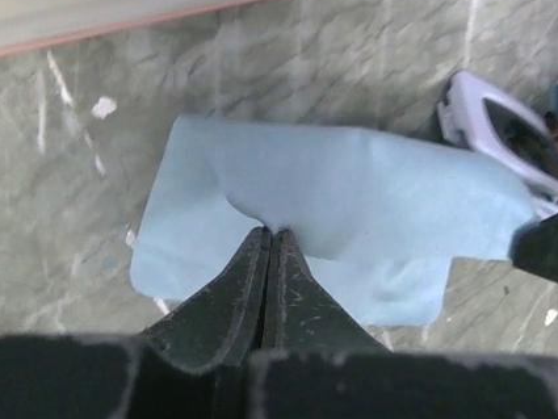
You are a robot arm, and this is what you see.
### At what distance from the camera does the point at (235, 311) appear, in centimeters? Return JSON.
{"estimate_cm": 9.1}

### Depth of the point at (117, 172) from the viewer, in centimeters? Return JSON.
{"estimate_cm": 18.4}

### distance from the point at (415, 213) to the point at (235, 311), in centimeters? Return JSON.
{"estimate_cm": 10.5}

